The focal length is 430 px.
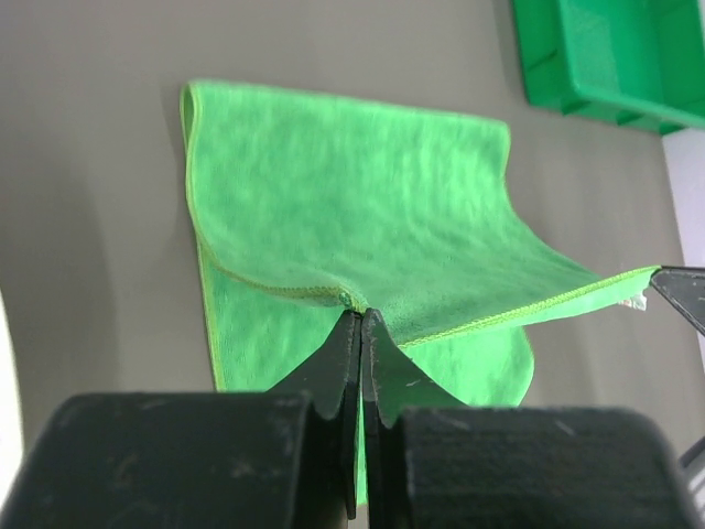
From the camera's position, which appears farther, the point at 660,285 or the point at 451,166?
the point at 451,166

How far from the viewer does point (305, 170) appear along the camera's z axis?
1.016 feet

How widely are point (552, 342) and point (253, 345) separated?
322mm

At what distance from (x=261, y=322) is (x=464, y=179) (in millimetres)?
229

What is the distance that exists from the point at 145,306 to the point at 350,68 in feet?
0.772

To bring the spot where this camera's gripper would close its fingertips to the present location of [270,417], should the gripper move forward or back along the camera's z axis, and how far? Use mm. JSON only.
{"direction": "back", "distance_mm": 116}

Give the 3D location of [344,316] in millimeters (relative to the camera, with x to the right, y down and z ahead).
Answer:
(-4, 16, 137)

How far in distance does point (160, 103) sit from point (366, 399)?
0.254 m

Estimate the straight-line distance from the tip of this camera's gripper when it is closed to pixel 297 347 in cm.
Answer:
15.2

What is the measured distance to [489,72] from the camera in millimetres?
436

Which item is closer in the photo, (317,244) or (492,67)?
(317,244)

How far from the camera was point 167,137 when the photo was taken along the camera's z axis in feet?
0.861

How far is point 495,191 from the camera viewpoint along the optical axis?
16.44 inches

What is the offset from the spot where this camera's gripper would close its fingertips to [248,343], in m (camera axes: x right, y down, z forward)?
(-0.071, 0.031, 0.126)

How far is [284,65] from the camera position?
0.310 m

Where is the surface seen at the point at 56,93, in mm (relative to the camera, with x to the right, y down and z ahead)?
(-165, -94, 233)

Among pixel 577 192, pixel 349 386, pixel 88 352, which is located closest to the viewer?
pixel 349 386

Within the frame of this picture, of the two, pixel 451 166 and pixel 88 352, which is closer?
pixel 88 352

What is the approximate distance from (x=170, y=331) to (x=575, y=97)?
43.7cm

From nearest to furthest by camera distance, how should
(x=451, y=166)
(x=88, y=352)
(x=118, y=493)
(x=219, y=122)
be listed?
(x=118, y=493) → (x=88, y=352) → (x=219, y=122) → (x=451, y=166)

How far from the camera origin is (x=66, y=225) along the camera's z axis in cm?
23.0

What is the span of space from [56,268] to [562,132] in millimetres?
507

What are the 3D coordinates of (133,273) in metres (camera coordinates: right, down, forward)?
(-0.129, 0.005, 0.246)

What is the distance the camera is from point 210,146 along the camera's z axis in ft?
0.904

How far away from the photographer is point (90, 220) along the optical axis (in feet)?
0.776

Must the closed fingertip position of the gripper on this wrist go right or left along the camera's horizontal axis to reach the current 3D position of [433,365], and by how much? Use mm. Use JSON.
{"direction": "right", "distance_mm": 61}

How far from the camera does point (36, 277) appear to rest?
0.725 ft
